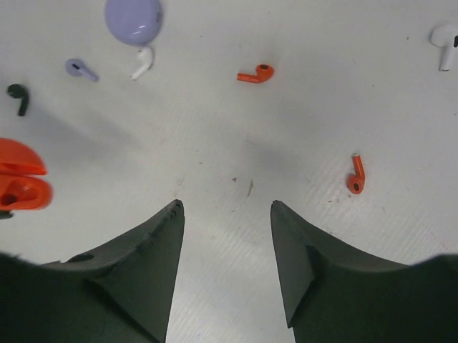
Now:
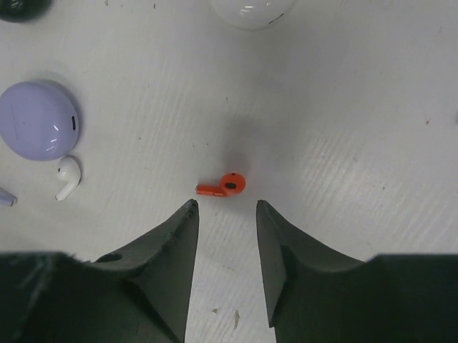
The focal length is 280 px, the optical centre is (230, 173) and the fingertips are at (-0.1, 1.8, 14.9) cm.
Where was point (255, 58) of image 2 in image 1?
out of view
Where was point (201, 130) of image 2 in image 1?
[247, 33]
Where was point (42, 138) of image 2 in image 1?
[133, 22]
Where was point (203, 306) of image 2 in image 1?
[225, 175]
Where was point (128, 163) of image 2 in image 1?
[189, 55]
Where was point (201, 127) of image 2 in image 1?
[248, 31]
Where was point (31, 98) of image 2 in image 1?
out of view
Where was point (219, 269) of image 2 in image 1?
[242, 145]
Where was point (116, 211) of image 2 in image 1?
[172, 92]
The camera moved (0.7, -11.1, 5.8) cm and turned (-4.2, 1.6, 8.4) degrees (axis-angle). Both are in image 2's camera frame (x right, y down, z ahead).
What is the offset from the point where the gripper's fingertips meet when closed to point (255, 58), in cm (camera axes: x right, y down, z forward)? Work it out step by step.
In image 1: out of view, so can't triangulate
Depth ≈ 15.7 cm
Right of the camera = (x - centre x) · depth / focal length = (255 - 230) · 15.7 / 280 = 1.4 cm
Down from the camera = (y - centre y) · depth / focal length = (58 - 173) · 15.7 / 280 = -6.4 cm
Offset = (right, down, depth) - fingertips = (1.4, -6.4, 15.7) - (-0.1, 1.8, 14.9) = (1.5, -8.2, 0.8) cm
Between the fingers? no
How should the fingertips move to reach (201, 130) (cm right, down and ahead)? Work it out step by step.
In image 1: (247, 33)
Lens distortion: small
Corrected for the turn = (247, 33) rotated by (4.2, -1.6, -8.4) degrees = (217, 6)
Disparity in y = 6 - 130 = -124 px
Pixels from centre = 6 - 173 = -167 px
Depth = (focal length · move down - pixels from centre · move ahead) / disparity = (280 · (-11.1) - (-167) · 5.8) / (-124) = (-3108 - (-968.6)) / (-124) = -2139.4 / (-124) = 17.3 cm
Right of the camera = (x - centre x) · depth / focal length = (201 - 230) · 17.3 / 280 = -1.8 cm
Down from the camera = (y - centre y) · depth / focal length = (130 - 173) · 17.3 / 280 = -2.7 cm
Offset = (right, down, depth) - fingertips = (-1.8, -2.7, 17.3) - (-0.1, 1.8, 14.9) = (-1.7, -4.5, 2.4) cm
Between the fingers? no
